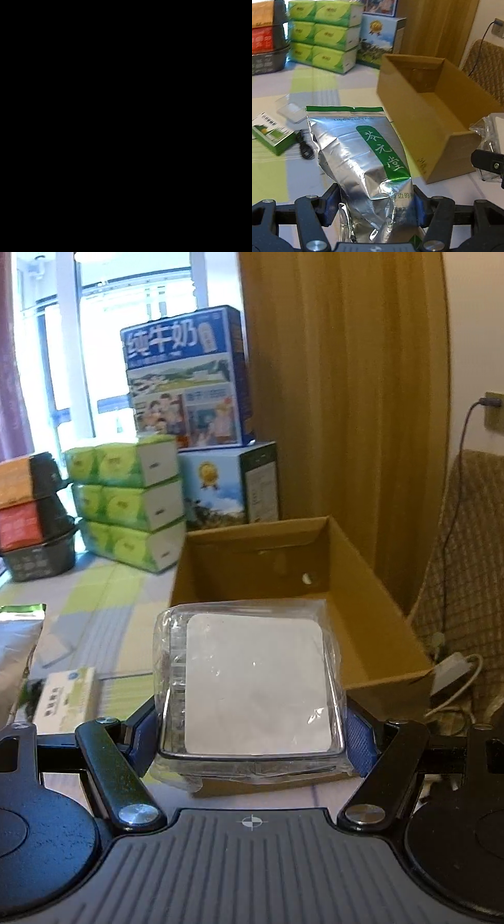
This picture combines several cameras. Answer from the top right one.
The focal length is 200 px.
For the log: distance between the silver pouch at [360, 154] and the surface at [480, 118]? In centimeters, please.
around 44.0 cm
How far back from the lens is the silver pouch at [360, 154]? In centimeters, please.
around 13.5 cm
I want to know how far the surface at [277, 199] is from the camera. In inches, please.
around 11.6 in
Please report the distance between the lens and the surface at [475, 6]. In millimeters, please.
around 846 mm
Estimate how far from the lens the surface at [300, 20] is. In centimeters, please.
around 59.8 cm
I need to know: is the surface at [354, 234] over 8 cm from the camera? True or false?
true
